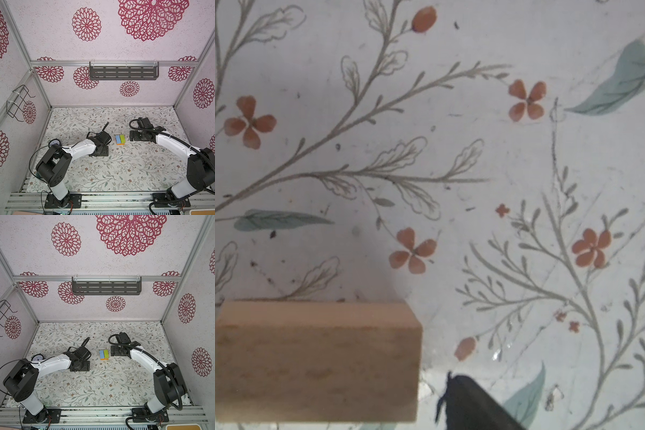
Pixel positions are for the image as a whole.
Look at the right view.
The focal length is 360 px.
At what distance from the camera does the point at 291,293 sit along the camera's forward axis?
10.8 centimetres

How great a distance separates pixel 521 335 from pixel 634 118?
0.237 feet

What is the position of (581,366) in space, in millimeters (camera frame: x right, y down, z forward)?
(46, 47, 148)

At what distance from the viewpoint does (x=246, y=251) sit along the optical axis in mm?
101

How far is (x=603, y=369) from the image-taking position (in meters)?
0.151

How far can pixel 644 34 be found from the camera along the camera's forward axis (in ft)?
0.433

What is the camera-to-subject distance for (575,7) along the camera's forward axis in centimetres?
12.3

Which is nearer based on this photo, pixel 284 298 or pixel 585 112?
pixel 284 298

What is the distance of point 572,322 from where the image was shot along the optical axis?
0.143 m

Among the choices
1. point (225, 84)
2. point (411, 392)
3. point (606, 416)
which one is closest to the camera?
point (225, 84)

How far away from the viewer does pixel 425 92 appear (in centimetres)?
11.1

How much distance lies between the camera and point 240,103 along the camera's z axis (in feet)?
0.302

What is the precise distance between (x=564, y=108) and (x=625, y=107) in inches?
0.74

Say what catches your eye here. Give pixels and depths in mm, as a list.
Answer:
- plain tan block [317,360]: 100 mm

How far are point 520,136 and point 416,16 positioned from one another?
47 millimetres

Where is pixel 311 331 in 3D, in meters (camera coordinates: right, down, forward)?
(-0.033, 0.031, 0.098)

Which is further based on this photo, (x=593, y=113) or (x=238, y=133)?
(x=593, y=113)
